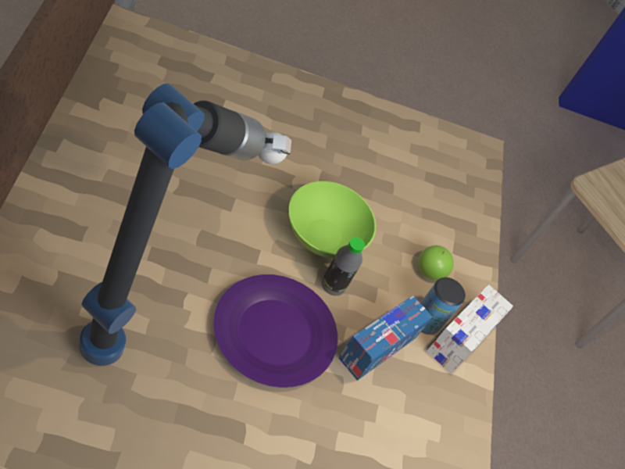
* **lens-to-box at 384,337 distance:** 1.56 m
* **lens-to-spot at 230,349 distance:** 1.54 m
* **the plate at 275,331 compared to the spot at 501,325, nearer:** the plate at 275,331
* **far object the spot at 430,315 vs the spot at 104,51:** the spot at 104,51
